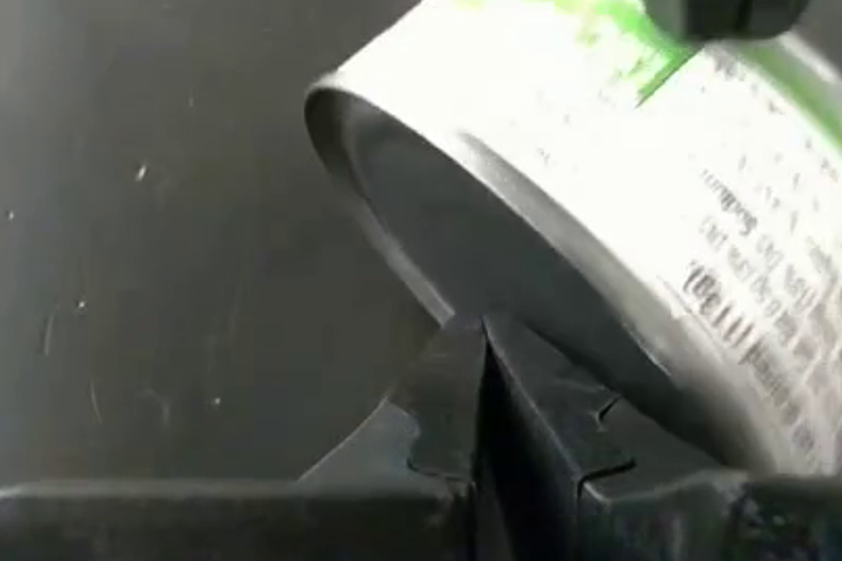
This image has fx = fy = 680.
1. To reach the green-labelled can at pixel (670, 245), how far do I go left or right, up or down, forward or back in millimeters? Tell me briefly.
Approximately 17 millimeters right, 29 millimeters up and 28 millimeters back.
